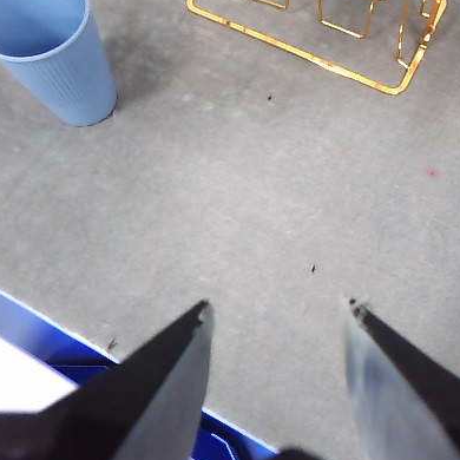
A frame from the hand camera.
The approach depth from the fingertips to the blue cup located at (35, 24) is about 338 millimeters.
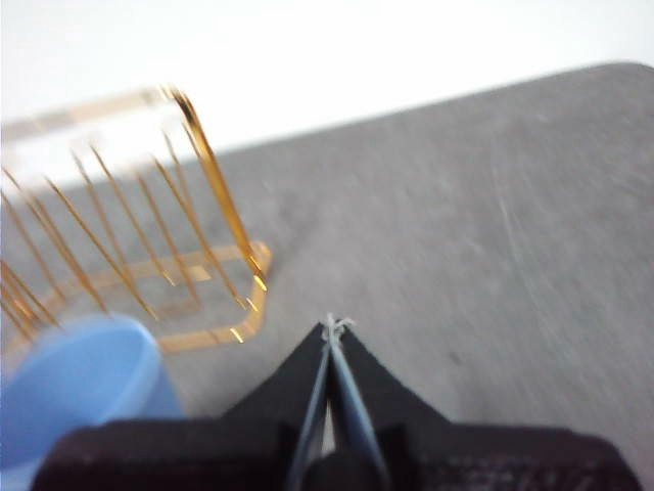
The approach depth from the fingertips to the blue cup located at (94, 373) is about 79 millimeters.
